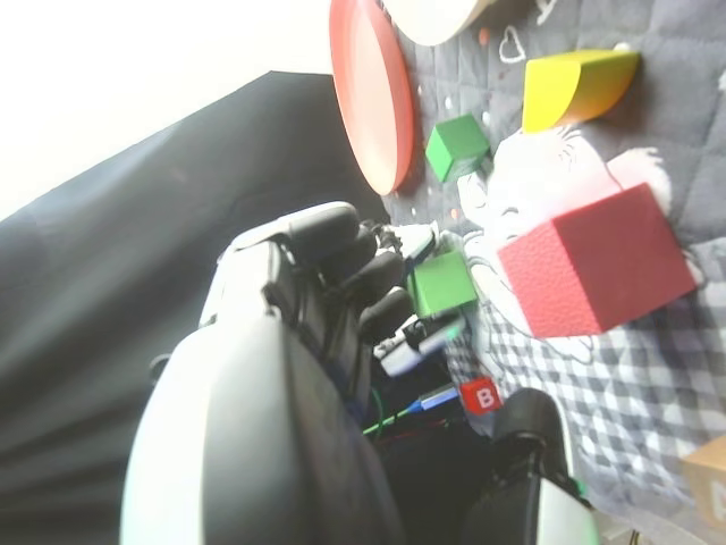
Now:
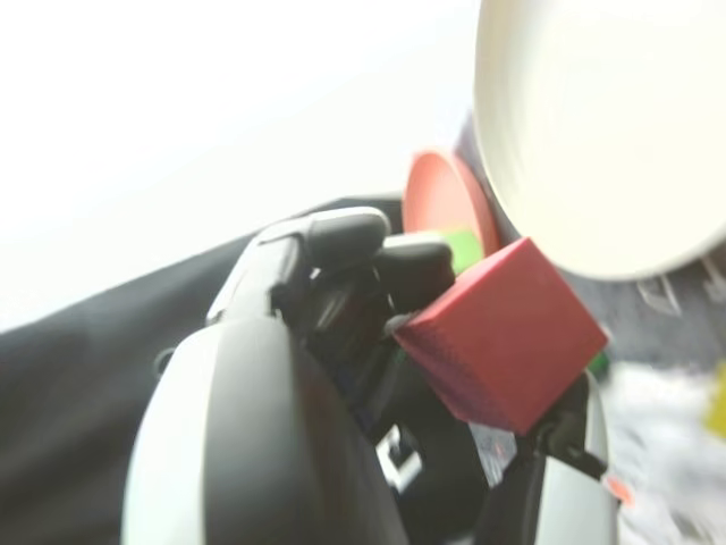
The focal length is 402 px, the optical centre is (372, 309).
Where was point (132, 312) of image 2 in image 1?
[39, 236]
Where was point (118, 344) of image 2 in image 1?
[31, 269]
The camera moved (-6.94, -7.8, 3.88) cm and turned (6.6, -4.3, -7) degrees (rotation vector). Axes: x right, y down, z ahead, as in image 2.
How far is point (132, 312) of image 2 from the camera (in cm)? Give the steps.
Match in image 1: (39, 236)
Lens distortion: too large to triangulate
Depth ≈ 42.3 cm
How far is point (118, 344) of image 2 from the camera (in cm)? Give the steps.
Match in image 1: (31, 269)
Lens distortion: too large to triangulate
Depth ≈ 42.4 cm
